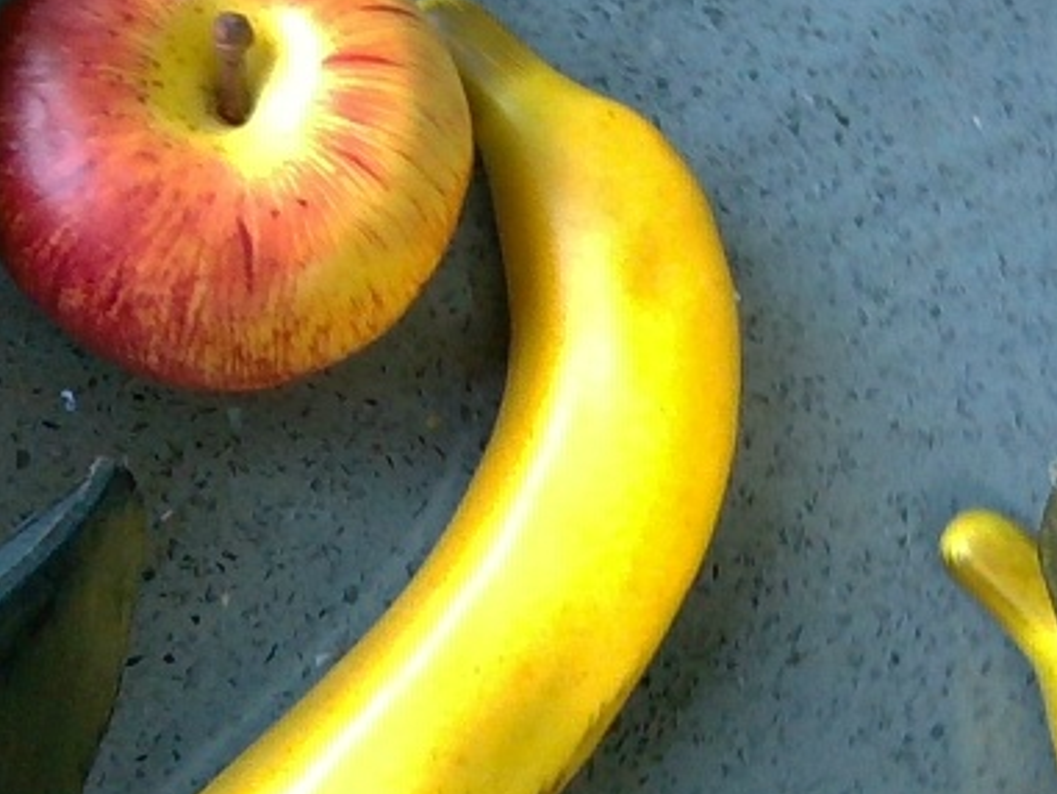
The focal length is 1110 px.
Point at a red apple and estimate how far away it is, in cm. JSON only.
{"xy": [220, 145], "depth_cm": 14.7}
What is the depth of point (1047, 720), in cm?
21.7
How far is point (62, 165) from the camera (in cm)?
14.0
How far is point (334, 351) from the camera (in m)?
0.159
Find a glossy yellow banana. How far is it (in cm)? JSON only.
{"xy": [622, 395], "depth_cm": 17.4}
